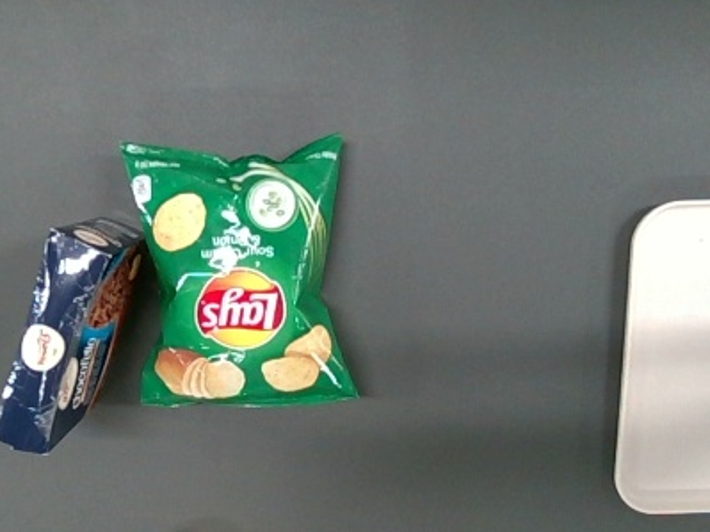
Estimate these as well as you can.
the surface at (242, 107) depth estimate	53.2 cm
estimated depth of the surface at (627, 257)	57.2 cm
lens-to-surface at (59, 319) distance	43.5 cm
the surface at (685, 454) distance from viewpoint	59.4 cm
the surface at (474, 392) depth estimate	57.5 cm
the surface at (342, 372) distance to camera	52.7 cm
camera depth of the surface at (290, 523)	57.8 cm
